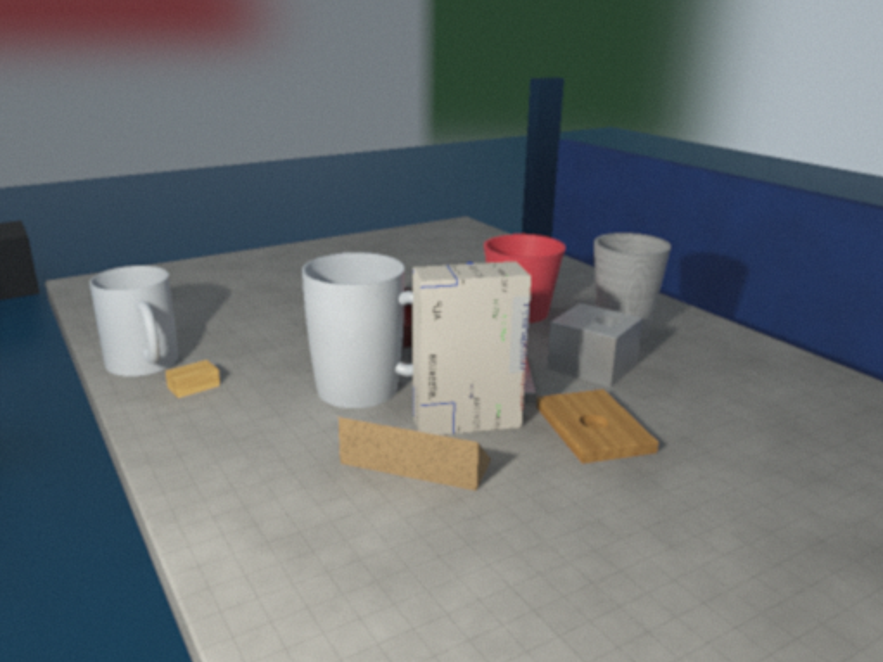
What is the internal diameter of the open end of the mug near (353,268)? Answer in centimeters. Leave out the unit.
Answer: 8
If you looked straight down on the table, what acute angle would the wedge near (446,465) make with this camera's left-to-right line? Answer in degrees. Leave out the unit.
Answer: 18
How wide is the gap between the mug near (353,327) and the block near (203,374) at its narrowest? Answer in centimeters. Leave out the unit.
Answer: 9
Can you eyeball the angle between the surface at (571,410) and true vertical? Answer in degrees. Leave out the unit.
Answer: 89
